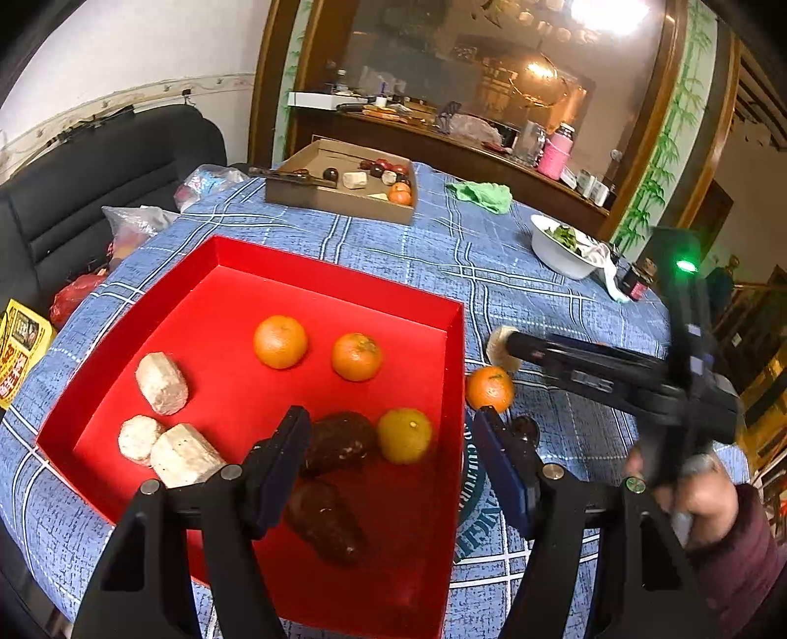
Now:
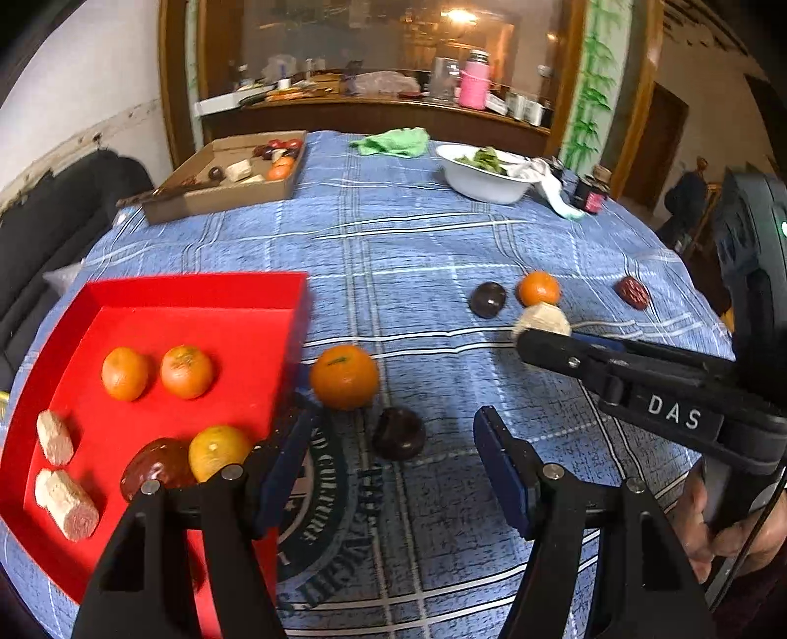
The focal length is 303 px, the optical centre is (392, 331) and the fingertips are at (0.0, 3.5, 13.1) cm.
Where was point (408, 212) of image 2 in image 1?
[509, 269]
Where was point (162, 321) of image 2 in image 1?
[304, 301]
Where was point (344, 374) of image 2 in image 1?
[500, 387]
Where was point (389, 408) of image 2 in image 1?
[518, 418]
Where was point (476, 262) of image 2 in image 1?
[559, 325]
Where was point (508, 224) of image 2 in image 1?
[581, 300]
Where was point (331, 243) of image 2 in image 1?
[460, 281]
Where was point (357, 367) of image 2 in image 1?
[507, 385]
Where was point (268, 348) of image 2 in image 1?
[428, 356]
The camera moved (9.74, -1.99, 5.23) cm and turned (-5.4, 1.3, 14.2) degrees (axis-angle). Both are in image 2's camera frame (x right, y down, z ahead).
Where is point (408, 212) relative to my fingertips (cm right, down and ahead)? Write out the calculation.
Match in image 1: (509, 269)
Lens distortion: too large to triangulate
Depth ≈ 30.5 cm
Right of the camera ≈ 1.7 cm
Down from the camera ≈ -12.7 cm
From the fingertips = (right, down, depth) − fingertips = (1.7, -12.7, 30.5) − (0.0, 3.5, 13.1) = (1.7, -16.2, 17.4) cm
Between the fingers? no
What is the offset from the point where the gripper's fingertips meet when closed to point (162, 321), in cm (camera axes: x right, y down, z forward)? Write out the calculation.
Match in image 1: (304, 301)
Lens distortion: too large to triangulate
Depth ≈ 19.0 cm
Right of the camera ≈ -18.4 cm
Down from the camera ≈ -0.8 cm
From the fingertips = (right, down, depth) − fingertips = (-18.4, -0.8, 19.0) − (0.0, 3.5, 13.1) = (-18.4, -4.3, 5.9) cm
Between the fingers? no
